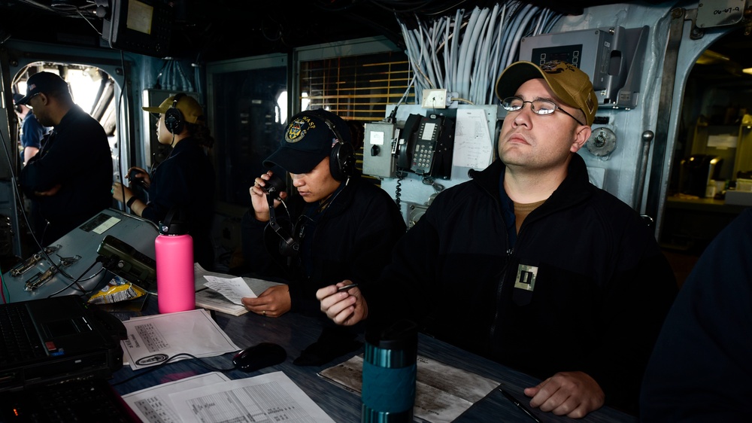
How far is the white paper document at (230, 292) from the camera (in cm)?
161.9
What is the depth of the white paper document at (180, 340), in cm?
131.5
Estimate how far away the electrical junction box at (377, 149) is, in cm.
308.0
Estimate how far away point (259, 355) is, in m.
1.191
